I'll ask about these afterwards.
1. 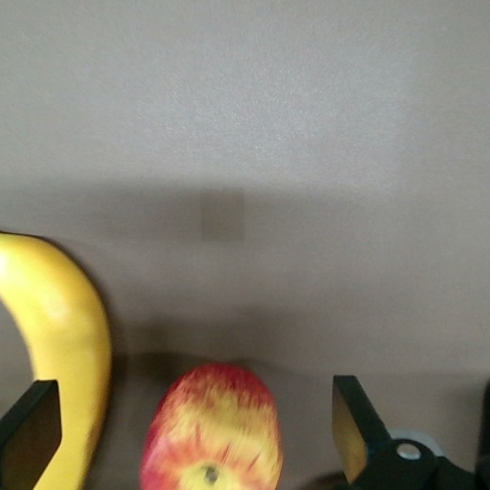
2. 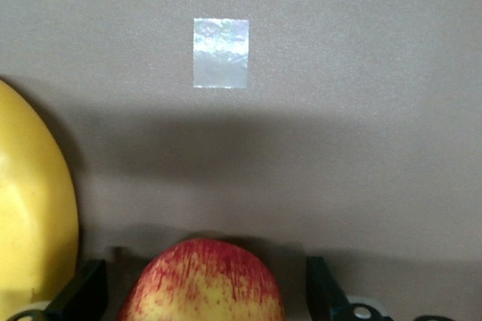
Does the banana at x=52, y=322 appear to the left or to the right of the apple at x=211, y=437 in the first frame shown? left
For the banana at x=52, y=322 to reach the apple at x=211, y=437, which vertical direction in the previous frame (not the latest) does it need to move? down
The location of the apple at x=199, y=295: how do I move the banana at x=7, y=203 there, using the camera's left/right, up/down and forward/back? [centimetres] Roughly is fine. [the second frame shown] 7 to the right; 3 down; 1 back
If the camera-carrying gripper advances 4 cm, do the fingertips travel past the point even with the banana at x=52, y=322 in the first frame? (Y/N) N.
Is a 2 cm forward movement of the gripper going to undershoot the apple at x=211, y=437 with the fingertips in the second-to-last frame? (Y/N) Y.
